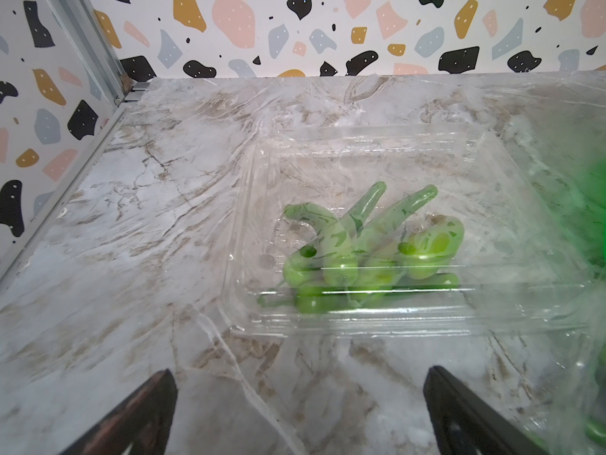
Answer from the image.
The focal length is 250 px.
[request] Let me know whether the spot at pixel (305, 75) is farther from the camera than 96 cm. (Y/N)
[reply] N
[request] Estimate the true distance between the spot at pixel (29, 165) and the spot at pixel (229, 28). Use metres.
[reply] 0.287 m
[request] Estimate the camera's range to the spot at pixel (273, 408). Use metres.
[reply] 0.142 m
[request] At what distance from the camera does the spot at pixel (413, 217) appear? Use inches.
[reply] 8.6 in
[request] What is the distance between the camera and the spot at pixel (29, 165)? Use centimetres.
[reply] 28.1 cm
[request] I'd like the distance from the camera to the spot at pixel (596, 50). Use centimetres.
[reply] 38.0 cm
